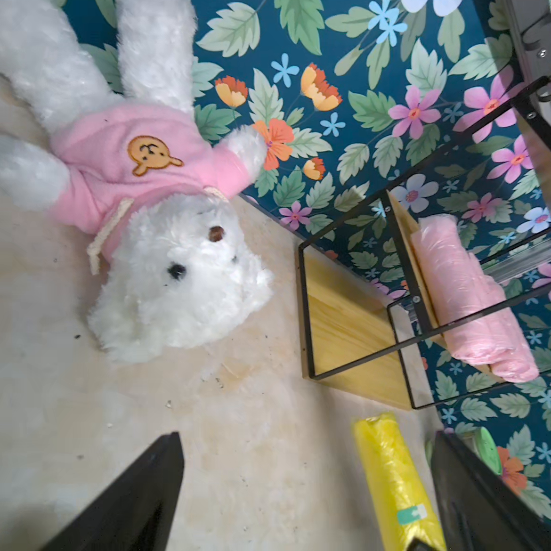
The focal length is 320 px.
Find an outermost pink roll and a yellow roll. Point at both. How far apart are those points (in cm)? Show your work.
Outermost pink roll: at (487, 342), depth: about 31.2 cm
Yellow roll: at (402, 505), depth: about 29.8 cm
Gap in the image plane: about 16.6 cm
Depth gap = 31.2 - 29.8 = 1.4 cm
Straight-line distance = sqrt(gap in the image plane^2 + depth gap^2) = sqrt(16.6^2 + 1.4^2) = 16.7 cm
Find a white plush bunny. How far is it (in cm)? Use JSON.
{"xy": [132, 179], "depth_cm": 24.4}
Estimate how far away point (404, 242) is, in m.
0.380
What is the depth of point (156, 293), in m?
0.226
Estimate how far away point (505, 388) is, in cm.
70.1
